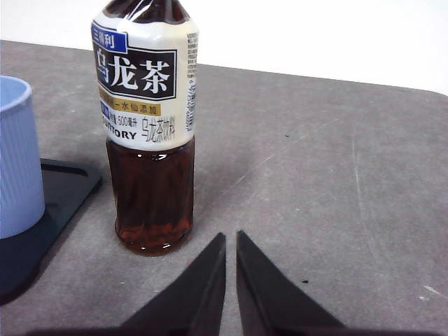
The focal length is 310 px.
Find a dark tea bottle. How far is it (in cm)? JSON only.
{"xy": [145, 38], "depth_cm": 16.1}
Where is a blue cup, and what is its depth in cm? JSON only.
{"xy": [22, 203], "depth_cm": 24.0}
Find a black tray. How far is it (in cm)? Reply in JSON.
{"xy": [68, 182], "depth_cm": 31.0}
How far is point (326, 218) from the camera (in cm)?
31.0
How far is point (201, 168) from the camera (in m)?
0.359
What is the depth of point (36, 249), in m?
0.239
